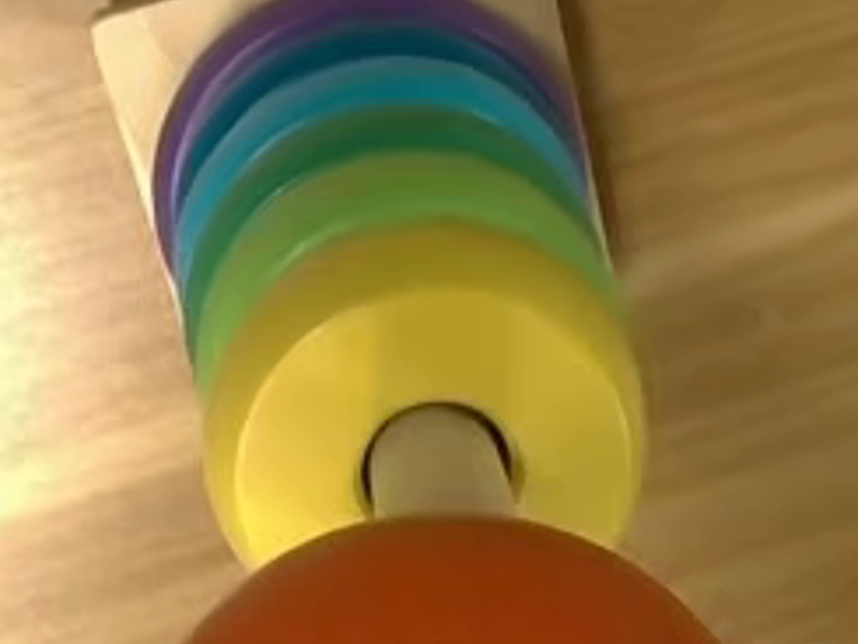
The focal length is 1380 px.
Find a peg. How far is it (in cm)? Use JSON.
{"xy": [443, 467], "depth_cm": 13.6}
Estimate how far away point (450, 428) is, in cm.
14.2
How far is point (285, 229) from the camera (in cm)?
16.1
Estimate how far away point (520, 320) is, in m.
0.141
